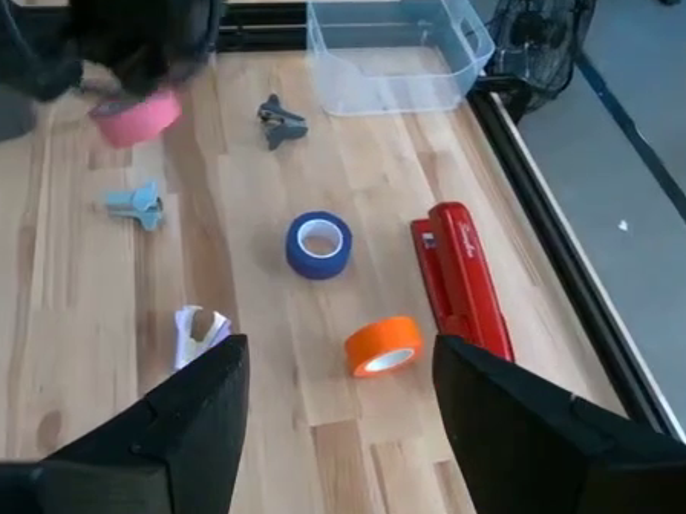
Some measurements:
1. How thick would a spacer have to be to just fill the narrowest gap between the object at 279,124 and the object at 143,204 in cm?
14 cm
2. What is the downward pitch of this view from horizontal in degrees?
56°
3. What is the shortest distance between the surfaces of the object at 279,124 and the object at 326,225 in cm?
11 cm
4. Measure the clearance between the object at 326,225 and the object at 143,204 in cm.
12 cm
